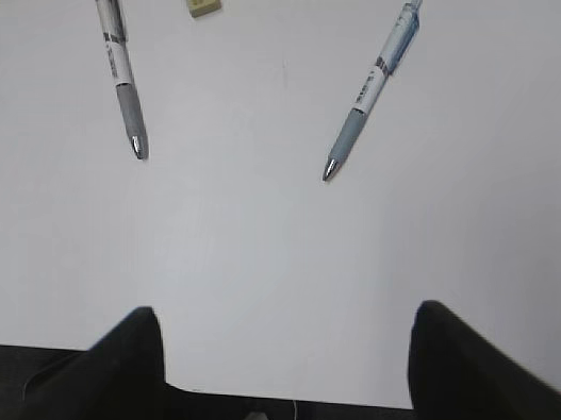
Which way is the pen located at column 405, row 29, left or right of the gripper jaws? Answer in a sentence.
Measured against the claw, the pen located at column 405, row 29 lies right.
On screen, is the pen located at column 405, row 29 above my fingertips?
Yes.
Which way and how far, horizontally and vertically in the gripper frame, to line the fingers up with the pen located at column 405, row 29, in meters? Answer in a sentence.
The alignment correction needed for the pen located at column 405, row 29 in the gripper frame is 0.087 meters right and 0.053 meters up.
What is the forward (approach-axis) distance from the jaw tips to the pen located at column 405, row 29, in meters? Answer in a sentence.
The approach-axis offset between the TCP and the pen located at column 405, row 29 is 0.285 meters.
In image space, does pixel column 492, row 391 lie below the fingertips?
Yes.
